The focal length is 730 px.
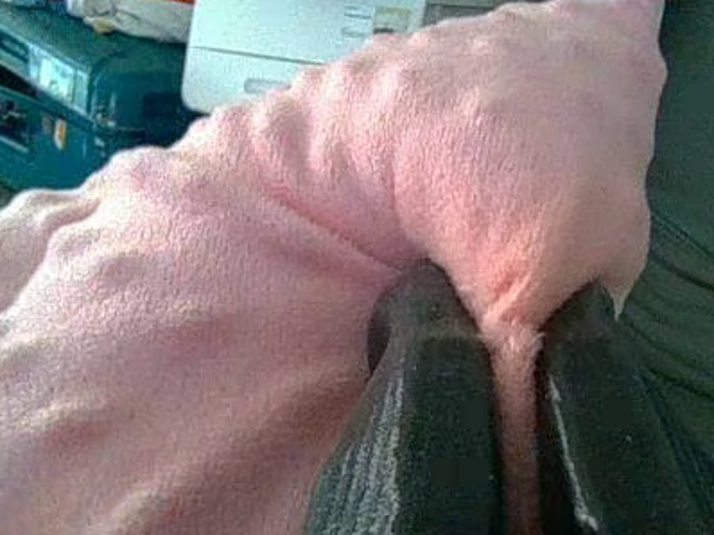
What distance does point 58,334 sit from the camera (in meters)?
0.109

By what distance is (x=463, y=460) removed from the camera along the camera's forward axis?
0.061m

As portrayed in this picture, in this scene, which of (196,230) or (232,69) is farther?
(232,69)

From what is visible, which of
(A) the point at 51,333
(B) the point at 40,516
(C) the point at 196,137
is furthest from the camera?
(C) the point at 196,137

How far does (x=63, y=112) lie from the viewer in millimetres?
1003

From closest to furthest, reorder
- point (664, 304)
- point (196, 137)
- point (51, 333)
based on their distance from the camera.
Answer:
point (51, 333)
point (196, 137)
point (664, 304)

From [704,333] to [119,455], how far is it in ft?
2.841

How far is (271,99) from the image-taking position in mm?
138

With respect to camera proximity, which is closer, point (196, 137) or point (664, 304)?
point (196, 137)

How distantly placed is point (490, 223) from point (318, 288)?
0.110 ft

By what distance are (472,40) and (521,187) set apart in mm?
51

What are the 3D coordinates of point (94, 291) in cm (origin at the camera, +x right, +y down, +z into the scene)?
(-3.9, 0.4, 11.4)

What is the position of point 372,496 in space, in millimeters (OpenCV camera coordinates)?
(1, 19, 61)

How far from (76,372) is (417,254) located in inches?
1.92

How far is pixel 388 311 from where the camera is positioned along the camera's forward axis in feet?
0.286

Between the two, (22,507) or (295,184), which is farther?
(295,184)

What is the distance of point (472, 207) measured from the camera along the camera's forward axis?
9.0 centimetres

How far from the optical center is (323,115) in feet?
0.411

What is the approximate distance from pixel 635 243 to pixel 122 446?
2.79 inches

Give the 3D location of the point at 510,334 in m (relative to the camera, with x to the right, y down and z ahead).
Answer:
(0.016, 0.007, 0.076)

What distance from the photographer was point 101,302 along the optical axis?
0.111 m

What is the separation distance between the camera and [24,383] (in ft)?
0.338
